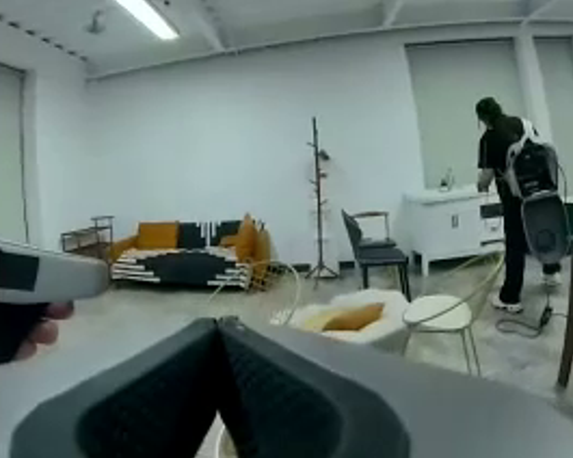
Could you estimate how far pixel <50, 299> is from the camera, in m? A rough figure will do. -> Looks like 0.16 m.
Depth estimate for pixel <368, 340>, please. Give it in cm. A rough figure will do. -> Roughly 169 cm.
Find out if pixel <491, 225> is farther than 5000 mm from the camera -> No.
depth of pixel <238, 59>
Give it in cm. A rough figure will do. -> About 355 cm.
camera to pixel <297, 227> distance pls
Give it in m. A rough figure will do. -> Its depth is about 3.83 m.
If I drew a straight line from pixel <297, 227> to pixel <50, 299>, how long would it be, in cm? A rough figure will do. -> Best guess: 368 cm.
